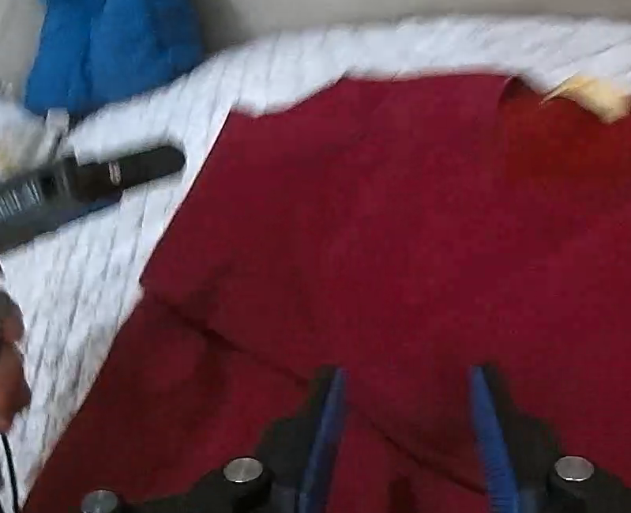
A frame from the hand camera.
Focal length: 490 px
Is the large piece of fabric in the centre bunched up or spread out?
Spread out
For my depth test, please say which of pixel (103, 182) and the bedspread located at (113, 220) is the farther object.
the bedspread located at (113, 220)
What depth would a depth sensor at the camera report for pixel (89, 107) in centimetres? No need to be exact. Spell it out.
seventy-one centimetres
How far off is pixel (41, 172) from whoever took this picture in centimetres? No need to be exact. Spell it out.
fourteen centimetres
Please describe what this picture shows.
A dark red garment lies on a white quilted cover, with a pair of black and blue gripper jaws in the foreground, another dark device at the left and a blue object in the background.
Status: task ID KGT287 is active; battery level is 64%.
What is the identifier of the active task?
The identifier of the active task is KGT287.
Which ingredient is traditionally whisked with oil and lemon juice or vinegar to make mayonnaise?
Egg yolk
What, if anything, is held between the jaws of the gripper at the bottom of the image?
Nothing
